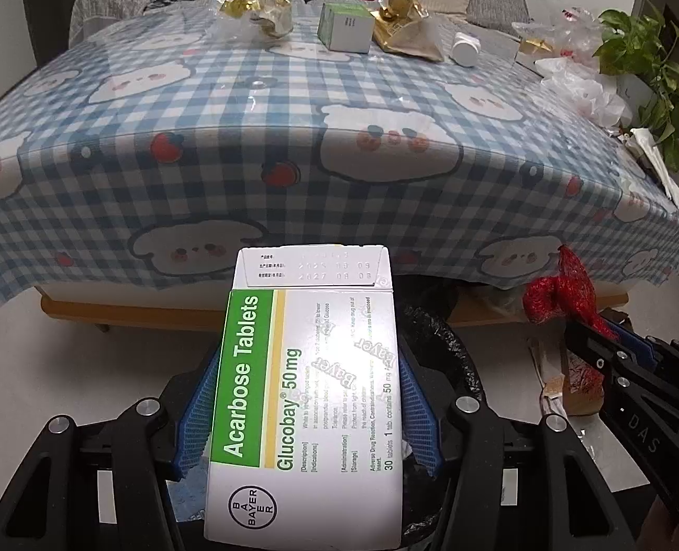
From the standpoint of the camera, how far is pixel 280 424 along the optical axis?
3.56 inches

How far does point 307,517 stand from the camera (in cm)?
7.4

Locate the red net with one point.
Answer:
(560, 290)

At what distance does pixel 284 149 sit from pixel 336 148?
0.03 m

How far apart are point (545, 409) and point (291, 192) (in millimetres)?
713

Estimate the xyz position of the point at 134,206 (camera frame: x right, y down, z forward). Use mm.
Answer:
(-157, -53, 208)

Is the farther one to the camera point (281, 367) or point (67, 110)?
point (67, 110)

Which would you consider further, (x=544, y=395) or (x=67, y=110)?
(x=544, y=395)

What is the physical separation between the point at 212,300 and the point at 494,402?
0.57 metres

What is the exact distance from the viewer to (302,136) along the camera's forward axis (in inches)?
7.40

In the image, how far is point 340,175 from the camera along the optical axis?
0.708ft

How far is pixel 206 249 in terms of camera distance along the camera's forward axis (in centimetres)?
26.2

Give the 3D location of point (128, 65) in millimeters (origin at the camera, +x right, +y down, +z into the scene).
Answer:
(-225, -232, 240)

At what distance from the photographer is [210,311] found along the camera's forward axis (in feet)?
1.38

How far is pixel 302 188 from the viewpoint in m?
0.22

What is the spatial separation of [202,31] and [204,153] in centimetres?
31.2

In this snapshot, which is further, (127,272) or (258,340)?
(127,272)

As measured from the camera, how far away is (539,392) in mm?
602
